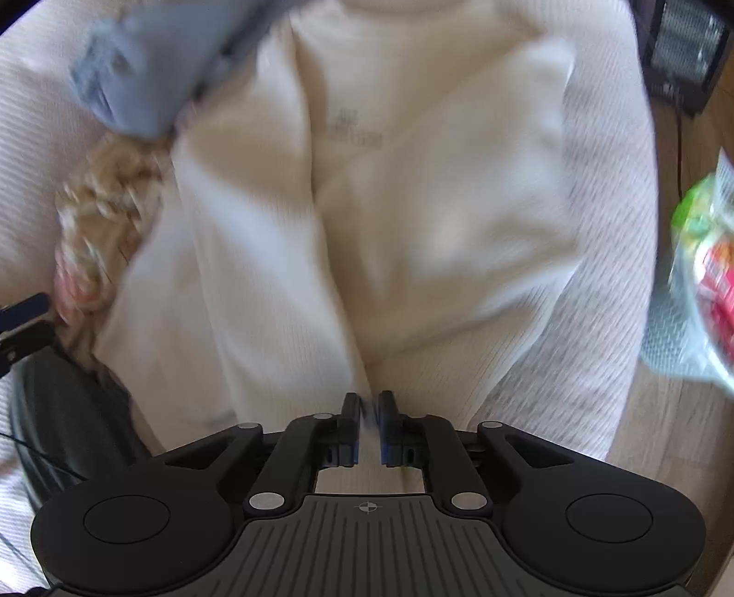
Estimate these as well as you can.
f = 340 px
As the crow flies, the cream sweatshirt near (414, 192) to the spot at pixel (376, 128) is 6.5 centimetres.
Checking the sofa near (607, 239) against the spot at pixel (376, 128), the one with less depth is the sofa near (607, 239).
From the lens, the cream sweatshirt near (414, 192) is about 17.1 centimetres away.
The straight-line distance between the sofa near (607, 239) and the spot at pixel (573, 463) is 15.8 centimetres.
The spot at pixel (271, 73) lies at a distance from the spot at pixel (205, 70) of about 11.4 centimetres.
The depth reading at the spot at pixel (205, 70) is 27.7 centimetres.
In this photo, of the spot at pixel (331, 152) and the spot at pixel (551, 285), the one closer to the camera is the spot at pixel (551, 285).
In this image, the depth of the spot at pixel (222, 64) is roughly 28.3 centimetres.
